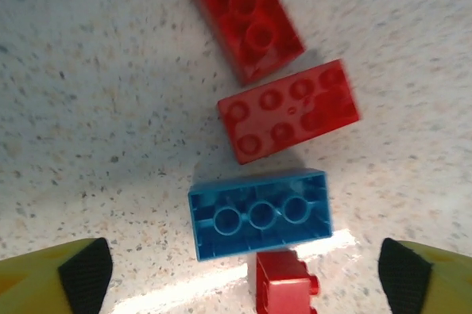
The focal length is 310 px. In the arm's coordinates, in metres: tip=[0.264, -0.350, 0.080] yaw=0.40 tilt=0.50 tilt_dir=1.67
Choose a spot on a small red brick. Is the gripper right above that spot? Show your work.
Small red brick: pixel (284, 300)
Where the gripper would land: (228, 217)
Offset right in the picture ≈ 0.023 m
Offset up in the picture ≈ -0.035 m
Picture right, in the arm's axes = (cos(yaw), sin(yaw)) = (cos(0.40), sin(0.40)) = (0.921, 0.389)
Picture up, in the arm's axes = (-sin(yaw), cos(yaw)) = (-0.389, 0.921)
Move = offset right * picture right + offset up * picture up = 0.023 * (0.921, 0.389) + (-0.035) * (-0.389, 0.921) = (0.035, -0.023) m
Target = tip + move = (0.264, -0.350) + (0.035, -0.023) = (0.299, -0.373) m
Length of the move = sqrt(0.035^2 + (-0.023)^2) = 0.042 m
Lined up (within 0.02 m)? 0.042 >= 0.02, so no
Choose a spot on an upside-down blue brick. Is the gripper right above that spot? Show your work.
Upside-down blue brick: pixel (260, 215)
Where the gripper would land: (228, 217)
Offset right in the picture ≈ 0.015 m
Offset up in the picture ≈ 0.000 m
Picture right, in the arm's axes = (cos(yaw), sin(yaw)) = (cos(0.40), sin(0.40)) = (0.921, 0.389)
Picture up, in the arm's axes = (-sin(yaw), cos(yaw)) = (-0.389, 0.921)
Move = offset right * picture right + offset up * picture up = 0.015 * (0.921, 0.389) + 0.000 * (-0.389, 0.921) = (0.014, 0.006) m
Target = tip + move = (0.264, -0.350) + (0.014, 0.006) = (0.278, -0.344) m
Length of the move = sqrt(0.014^2 + 0.006^2) = 0.015 m
Lined up (within 0.02 m)? 0.015 < 0.02, so yes
